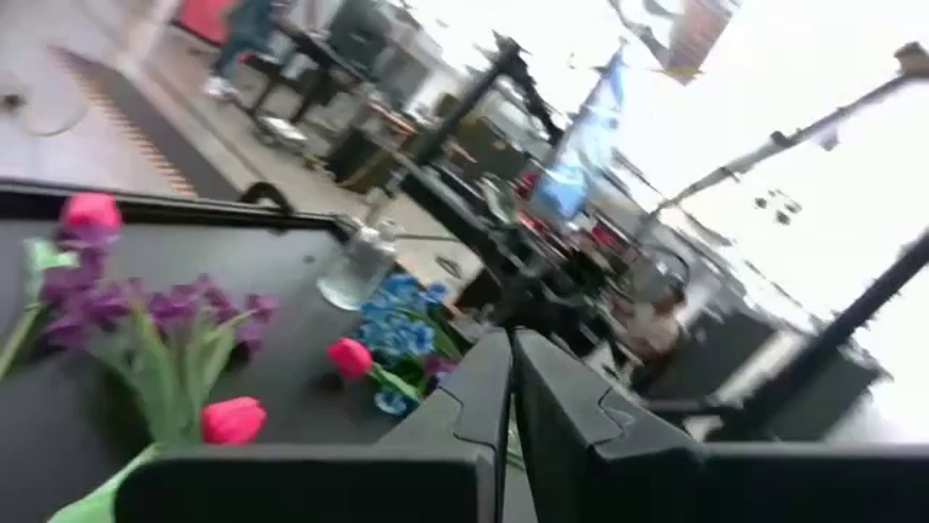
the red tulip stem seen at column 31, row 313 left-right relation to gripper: Left.
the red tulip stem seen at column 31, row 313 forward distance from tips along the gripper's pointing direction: 179 mm.
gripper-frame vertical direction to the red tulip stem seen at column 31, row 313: Down.
